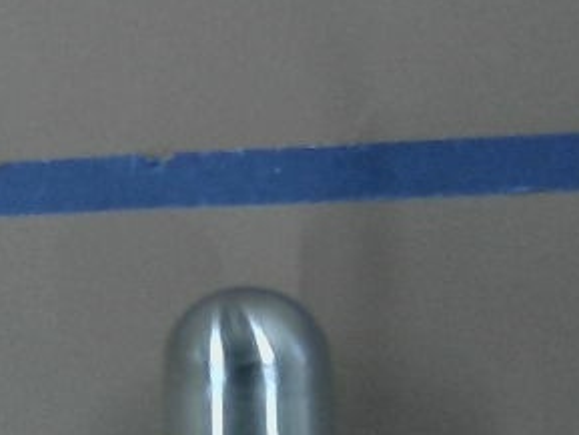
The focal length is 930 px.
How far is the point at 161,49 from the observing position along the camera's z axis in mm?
164

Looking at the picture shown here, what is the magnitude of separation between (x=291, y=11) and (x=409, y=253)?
1.84 inches

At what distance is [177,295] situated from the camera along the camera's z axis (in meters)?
0.164

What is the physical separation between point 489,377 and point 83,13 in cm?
9.6

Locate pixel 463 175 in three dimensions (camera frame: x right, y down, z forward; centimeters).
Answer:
(3.0, -0.7, 16.4)

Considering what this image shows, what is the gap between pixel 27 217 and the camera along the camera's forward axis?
0.165 metres

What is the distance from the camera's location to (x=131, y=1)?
0.164 meters

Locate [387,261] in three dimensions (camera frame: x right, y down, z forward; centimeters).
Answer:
(1.7, 0.8, 16.4)

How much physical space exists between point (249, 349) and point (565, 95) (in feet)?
0.226

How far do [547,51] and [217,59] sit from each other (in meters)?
0.056

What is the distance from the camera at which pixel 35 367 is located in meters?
0.165

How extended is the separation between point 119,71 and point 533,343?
0.283 feet

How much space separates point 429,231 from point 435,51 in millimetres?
31

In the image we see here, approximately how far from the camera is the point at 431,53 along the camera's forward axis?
0.164 metres

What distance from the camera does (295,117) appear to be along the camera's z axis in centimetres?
16.4

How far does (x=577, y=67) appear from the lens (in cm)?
16.4

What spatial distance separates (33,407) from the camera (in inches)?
6.52

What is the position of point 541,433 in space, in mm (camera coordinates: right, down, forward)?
(43, 37, 165)
